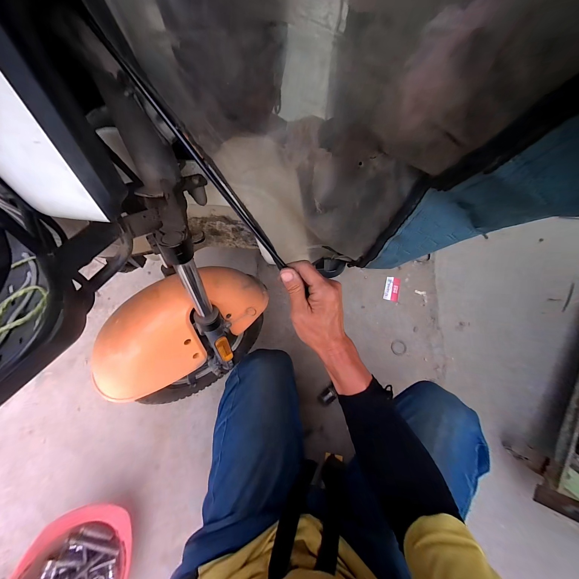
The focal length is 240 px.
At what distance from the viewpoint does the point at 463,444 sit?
465mm

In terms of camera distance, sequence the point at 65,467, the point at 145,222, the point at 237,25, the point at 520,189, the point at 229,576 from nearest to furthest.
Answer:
1. the point at 520,189
2. the point at 237,25
3. the point at 145,222
4. the point at 229,576
5. the point at 65,467

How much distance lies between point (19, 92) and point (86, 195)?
0.224ft

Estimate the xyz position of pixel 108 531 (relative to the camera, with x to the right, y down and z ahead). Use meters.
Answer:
(-0.465, 0.622, 0.625)

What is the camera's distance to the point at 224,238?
24.64 inches

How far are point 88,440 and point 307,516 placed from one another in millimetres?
714

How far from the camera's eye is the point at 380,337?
83.2cm

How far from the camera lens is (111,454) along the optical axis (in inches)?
28.80

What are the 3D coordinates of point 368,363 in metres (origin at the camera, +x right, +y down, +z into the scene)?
(0.269, 0.253, 0.830)

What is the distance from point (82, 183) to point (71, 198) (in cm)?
1.6

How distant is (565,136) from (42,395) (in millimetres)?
1184

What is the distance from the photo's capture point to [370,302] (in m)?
0.873

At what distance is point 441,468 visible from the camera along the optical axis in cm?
44.4

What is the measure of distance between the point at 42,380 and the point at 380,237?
1.086 metres

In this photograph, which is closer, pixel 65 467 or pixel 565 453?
pixel 565 453

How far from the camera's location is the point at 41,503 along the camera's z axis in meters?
0.690

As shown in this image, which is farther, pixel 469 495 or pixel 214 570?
pixel 469 495

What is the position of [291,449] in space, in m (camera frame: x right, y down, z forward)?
(0.004, 0.319, 0.487)

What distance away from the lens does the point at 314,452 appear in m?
0.734

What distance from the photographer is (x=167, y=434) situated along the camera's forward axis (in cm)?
74.3

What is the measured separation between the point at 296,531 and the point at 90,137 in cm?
57.7

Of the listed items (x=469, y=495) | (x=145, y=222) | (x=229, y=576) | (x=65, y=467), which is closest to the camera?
(x=145, y=222)

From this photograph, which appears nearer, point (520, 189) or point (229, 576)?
point (520, 189)
